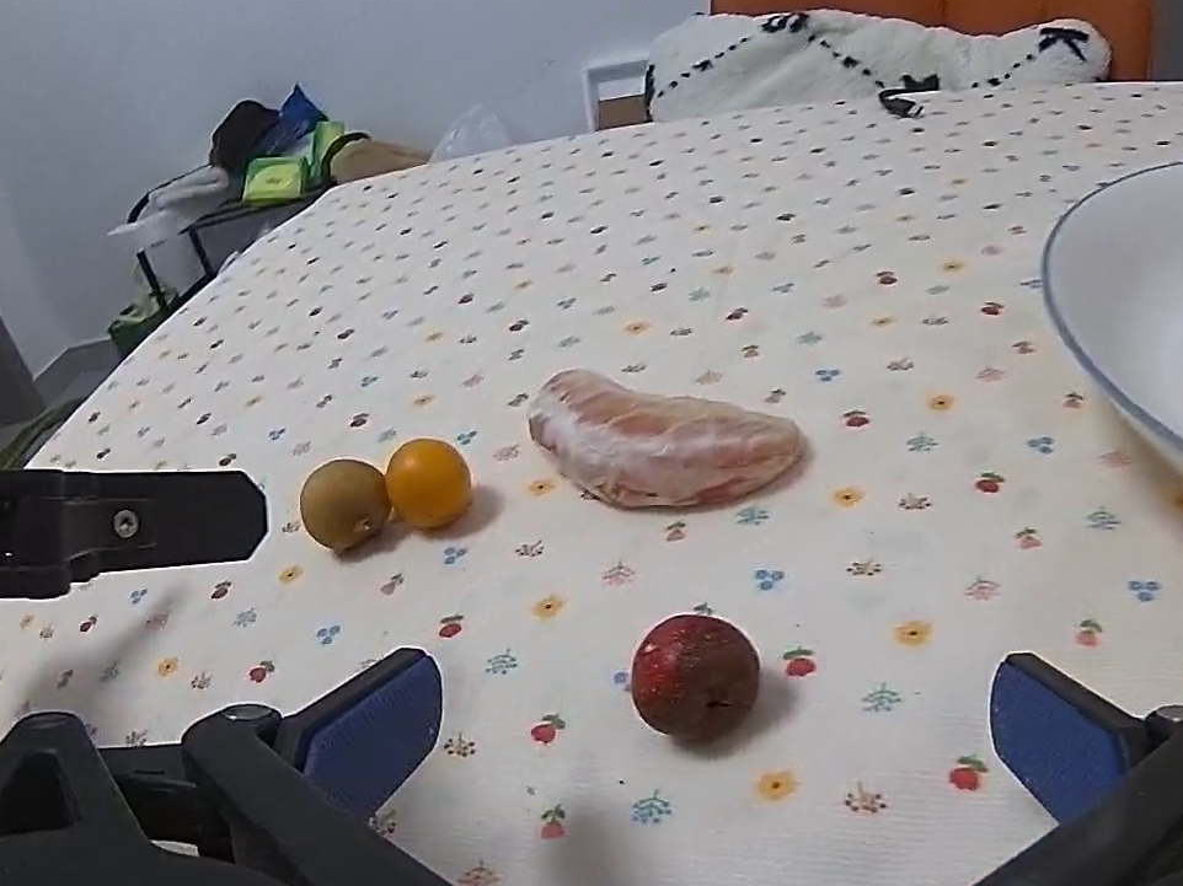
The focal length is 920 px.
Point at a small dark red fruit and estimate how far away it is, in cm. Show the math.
Pixel: (696, 676)
Edges: (637, 649), (753, 706)
Size in pixels = √((753 − 637)² + (706 − 649)²) = 129 px
Physical size ≈ 2.6 cm
Distance = focal length × physical size ÷ size in pixels = 920 × 2.6 ÷ 129 = 18.5 cm
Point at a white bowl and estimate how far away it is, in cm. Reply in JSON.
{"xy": [1157, 317], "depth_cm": 25.6}
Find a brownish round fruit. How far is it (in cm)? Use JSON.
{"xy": [342, 504], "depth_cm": 24.4}
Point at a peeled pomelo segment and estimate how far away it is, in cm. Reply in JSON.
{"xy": [665, 436], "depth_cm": 23.7}
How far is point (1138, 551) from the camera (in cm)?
19.9
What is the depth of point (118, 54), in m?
1.752
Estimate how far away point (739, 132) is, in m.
0.502
